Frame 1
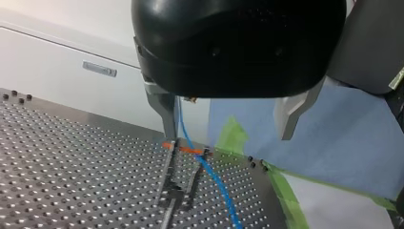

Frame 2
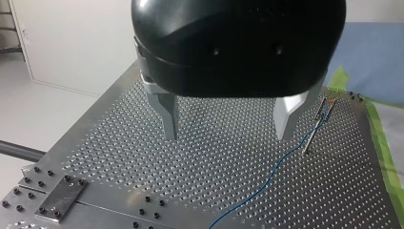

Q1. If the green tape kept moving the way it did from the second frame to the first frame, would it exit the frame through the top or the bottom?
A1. the bottom

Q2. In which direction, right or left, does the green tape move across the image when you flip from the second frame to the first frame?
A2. left

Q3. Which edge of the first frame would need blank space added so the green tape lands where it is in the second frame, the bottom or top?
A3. bottom

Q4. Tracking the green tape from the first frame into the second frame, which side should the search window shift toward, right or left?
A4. right

